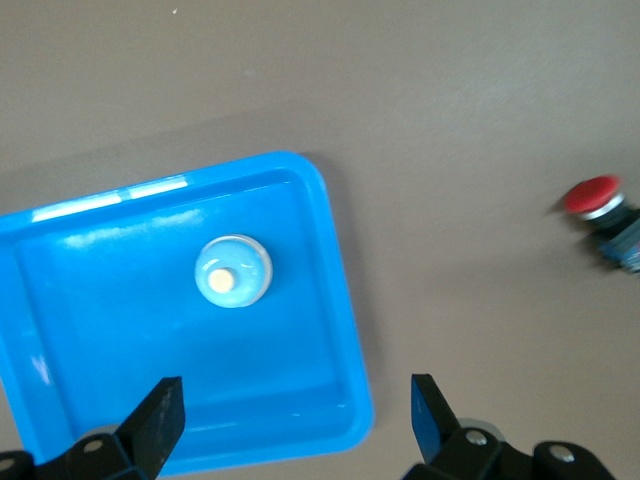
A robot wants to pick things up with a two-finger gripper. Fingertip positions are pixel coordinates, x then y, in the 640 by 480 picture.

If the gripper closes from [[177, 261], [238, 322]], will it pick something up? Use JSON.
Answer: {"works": false, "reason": "slips"}

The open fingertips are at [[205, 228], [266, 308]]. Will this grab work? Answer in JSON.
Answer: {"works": true}

